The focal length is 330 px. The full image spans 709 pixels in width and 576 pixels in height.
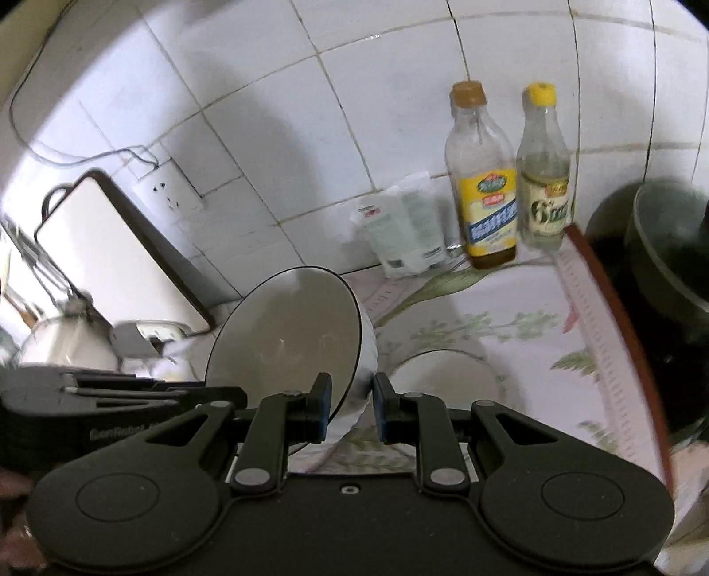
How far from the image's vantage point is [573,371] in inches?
12.71

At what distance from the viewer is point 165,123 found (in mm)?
319

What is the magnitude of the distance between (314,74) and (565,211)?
1.166 ft

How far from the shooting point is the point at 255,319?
0.648ft

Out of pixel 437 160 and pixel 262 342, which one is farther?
pixel 437 160

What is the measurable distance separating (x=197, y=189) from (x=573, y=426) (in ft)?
1.831

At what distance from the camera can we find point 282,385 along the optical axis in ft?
0.603

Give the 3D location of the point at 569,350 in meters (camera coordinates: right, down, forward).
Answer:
(0.267, 0.051, 0.338)

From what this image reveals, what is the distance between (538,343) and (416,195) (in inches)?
9.53

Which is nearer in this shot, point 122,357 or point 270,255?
point 270,255

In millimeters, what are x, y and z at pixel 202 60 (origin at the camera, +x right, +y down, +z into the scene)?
(-165, -276, 263)

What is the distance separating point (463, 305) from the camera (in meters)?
0.430

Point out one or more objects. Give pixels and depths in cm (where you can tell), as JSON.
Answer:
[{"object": "floral-clothed counter", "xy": [509, 319], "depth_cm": 39.4}, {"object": "pouch", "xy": [405, 230], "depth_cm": 42.7}, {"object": "white dish", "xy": [443, 372]}]

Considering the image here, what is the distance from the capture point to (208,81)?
0.935 ft

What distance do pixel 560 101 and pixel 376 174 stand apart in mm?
270

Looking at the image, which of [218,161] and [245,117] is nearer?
[245,117]

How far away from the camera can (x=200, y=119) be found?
0.323m

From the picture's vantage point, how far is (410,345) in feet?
1.393
